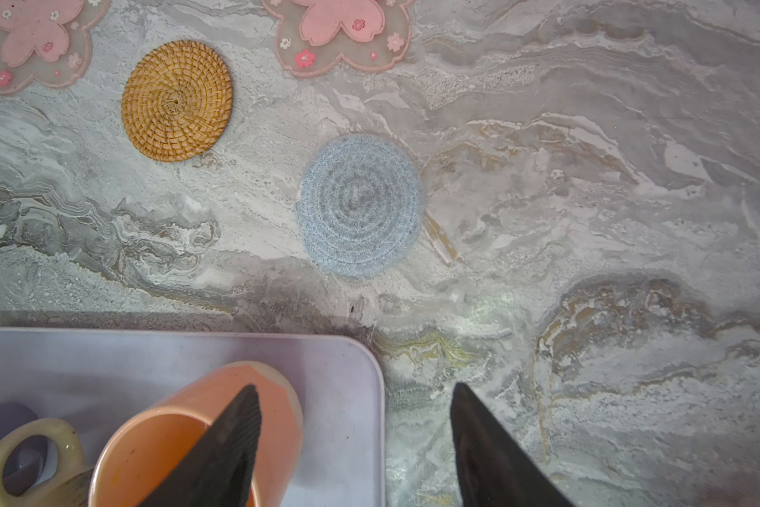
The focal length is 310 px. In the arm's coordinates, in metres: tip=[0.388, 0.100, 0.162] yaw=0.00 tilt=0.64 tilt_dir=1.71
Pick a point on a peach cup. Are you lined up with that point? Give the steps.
Peach cup: pixel (140, 457)
Going straight down, the gripper lands at: (371, 332)
Offset right in the image ≈ -0.131 m
Offset up in the image ≈ -0.059 m
Image right, in the arm's axes = (cos(yaw), sin(yaw)) = (cos(0.00), sin(0.00)) = (1.000, 0.000)
Image up, in the arm's axes = (-sin(yaw), cos(yaw)) = (0.000, 1.000)
Move = offset right · image right + offset up · image up = -0.131 · (1.000, 0.000) + (-0.059) · (0.000, 1.000) = (-0.131, -0.059) m
New position = tip + move = (0.388, 0.100) + (-0.131, -0.059) = (0.257, 0.041) m
Length of the move = √((-0.131)² + (-0.059)²) = 0.144 m
Lined up (within 0.02 m)? 0.144 ≥ 0.02, so no
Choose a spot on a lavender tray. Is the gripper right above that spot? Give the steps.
Lavender tray: pixel (30, 363)
Going straight down, the gripper lands at: (371, 332)
Offset right in the image ≈ -0.296 m
Offset up in the image ≈ -0.031 m
Image right, in the arm's axes = (cos(yaw), sin(yaw)) = (cos(0.00), sin(0.00)) = (1.000, 0.000)
Image up, in the arm's axes = (-sin(yaw), cos(yaw)) = (0.000, 1.000)
Move = offset right · image right + offset up · image up = -0.296 · (1.000, 0.000) + (-0.031) · (0.000, 1.000) = (-0.296, -0.031) m
New position = tip + move = (0.388, 0.100) + (-0.296, -0.031) = (0.092, 0.069) m
Length of the move = √((-0.296)² + (-0.031)²) = 0.298 m
Lined up (within 0.02 m)? 0.298 ≥ 0.02, so no
